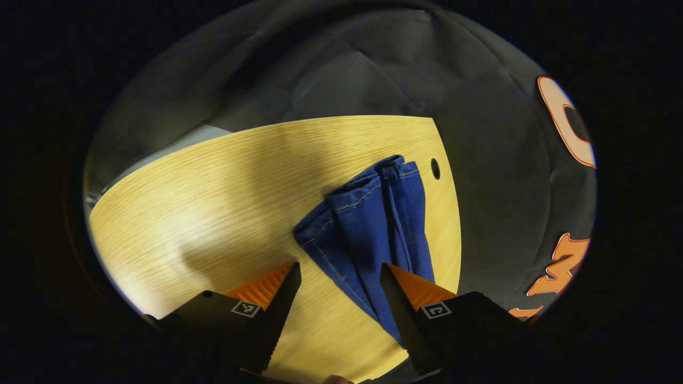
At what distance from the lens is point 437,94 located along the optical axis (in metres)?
0.361

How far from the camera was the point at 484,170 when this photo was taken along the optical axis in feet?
1.241

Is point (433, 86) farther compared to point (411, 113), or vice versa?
point (411, 113)

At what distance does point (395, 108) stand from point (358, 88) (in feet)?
0.467

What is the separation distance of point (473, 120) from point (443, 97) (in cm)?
11.5

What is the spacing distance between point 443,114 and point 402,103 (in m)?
0.139

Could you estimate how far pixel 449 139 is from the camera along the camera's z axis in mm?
429

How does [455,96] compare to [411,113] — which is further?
[411,113]

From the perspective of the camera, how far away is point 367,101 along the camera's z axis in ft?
1.597

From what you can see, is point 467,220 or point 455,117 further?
point 467,220

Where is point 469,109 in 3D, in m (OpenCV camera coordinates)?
(0.362, -0.277, 0.318)

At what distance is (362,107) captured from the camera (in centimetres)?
51.4

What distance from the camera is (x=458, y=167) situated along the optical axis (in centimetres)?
44.9

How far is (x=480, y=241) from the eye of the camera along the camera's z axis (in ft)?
1.487

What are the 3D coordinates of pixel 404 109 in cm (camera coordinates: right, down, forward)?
(20.6, -32.1, 46.5)

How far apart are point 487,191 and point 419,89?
414mm

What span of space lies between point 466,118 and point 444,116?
7.3cm

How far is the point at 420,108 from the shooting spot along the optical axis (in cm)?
43.4

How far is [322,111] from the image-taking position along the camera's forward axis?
57.5 centimetres

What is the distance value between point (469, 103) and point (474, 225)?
0.459 meters

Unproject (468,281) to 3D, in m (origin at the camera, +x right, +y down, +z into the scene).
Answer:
(0.577, 0.442, 0.517)
